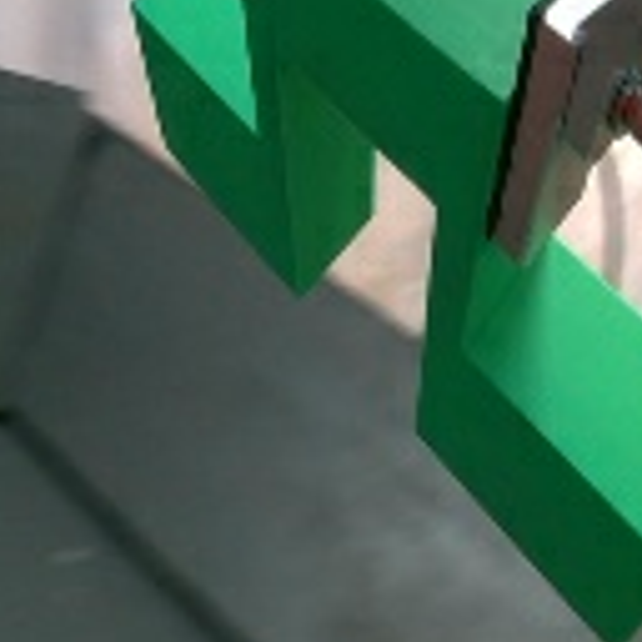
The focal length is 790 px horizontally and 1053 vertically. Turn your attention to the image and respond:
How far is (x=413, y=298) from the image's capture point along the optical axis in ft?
2.215

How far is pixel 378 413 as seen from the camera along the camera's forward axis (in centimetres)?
54.6

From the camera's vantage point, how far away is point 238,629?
492 mm

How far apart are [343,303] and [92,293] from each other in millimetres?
195

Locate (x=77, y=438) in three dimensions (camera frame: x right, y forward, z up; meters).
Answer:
(-0.169, 0.558, -0.061)

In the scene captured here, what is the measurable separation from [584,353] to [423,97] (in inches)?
2.16

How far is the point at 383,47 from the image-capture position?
4.71 inches

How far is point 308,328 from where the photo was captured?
1.907 ft

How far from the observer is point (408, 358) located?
0.562m

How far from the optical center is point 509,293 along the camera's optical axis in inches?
6.06

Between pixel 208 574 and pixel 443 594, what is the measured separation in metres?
0.147

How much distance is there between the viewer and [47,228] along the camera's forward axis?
0.633 m

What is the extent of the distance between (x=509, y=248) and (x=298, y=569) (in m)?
0.407

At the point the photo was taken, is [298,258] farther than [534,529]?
Yes

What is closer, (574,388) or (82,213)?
(574,388)

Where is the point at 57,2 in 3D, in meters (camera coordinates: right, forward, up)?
(-0.264, 0.775, 0.240)

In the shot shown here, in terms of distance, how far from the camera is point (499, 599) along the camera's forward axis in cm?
48.4

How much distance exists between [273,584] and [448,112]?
16.33 inches

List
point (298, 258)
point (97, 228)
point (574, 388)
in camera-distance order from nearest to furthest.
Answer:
1. point (574, 388)
2. point (298, 258)
3. point (97, 228)

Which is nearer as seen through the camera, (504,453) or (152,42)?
(504,453)

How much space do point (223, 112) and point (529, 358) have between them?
8.0 cm

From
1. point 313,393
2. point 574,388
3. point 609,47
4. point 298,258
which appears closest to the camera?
point 609,47

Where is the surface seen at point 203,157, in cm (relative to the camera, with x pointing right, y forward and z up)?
(-3.0, 20.1, 3.2)
